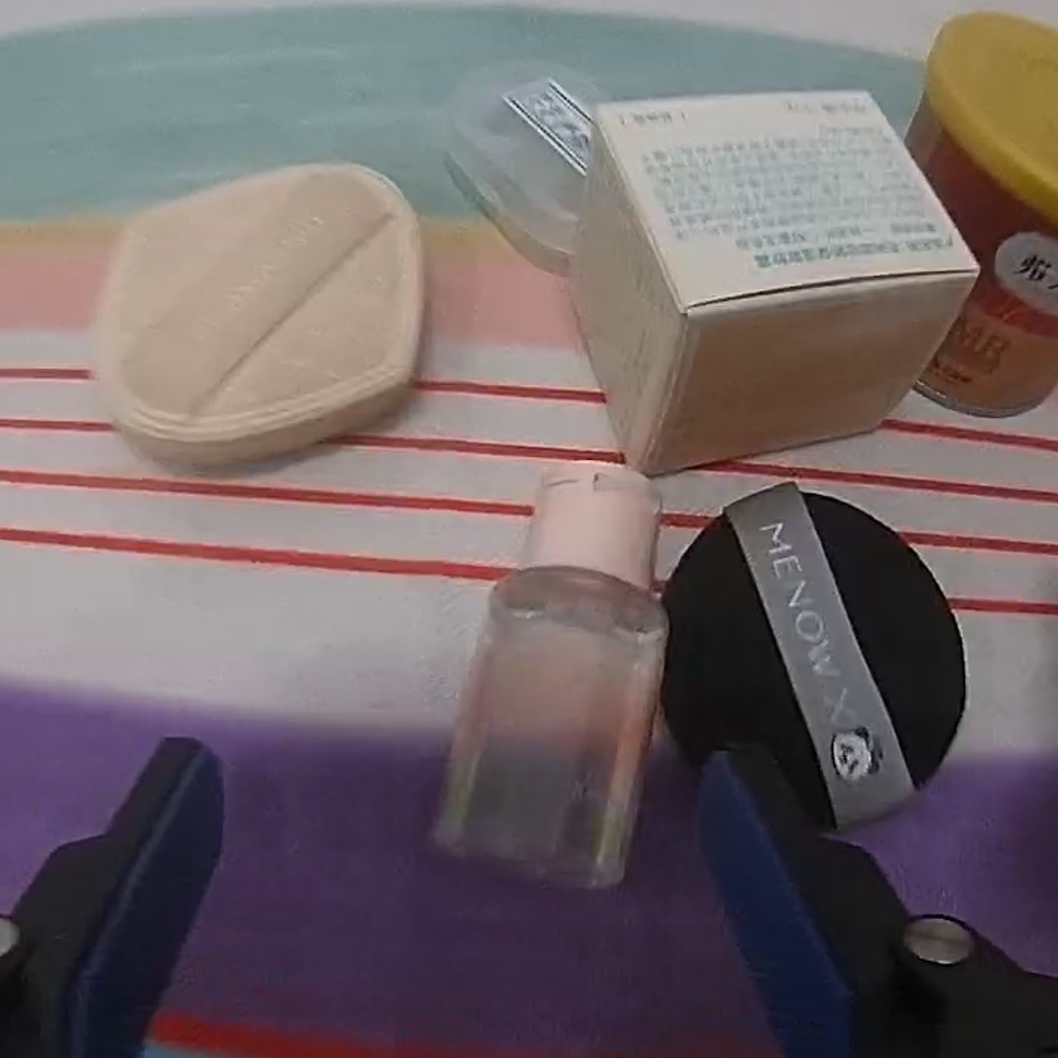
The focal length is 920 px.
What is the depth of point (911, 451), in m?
0.165
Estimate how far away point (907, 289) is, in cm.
12.2
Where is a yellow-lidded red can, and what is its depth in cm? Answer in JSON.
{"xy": [1045, 216], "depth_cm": 12.2}
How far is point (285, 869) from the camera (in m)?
0.136
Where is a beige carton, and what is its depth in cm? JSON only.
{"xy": [768, 291], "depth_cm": 11.9}
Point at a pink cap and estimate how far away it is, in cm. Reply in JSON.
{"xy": [594, 525], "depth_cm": 13.7}
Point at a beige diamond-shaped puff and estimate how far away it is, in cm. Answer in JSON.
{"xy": [265, 313], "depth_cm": 16.0}
